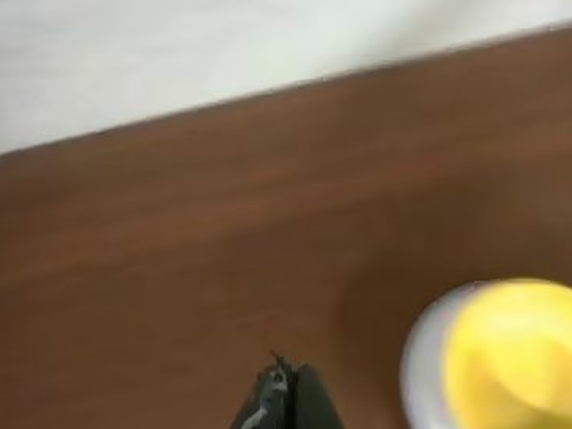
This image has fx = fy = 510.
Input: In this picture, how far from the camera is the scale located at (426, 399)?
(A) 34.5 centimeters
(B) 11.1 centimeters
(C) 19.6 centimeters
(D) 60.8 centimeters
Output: A
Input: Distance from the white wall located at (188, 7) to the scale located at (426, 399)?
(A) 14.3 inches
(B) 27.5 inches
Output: A
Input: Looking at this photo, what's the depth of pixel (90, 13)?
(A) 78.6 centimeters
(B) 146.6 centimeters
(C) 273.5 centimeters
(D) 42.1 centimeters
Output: D
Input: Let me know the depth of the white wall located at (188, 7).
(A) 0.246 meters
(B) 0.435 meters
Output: B
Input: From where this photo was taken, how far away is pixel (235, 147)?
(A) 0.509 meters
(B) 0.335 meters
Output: A
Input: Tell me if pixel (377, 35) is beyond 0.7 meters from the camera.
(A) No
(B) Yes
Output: A
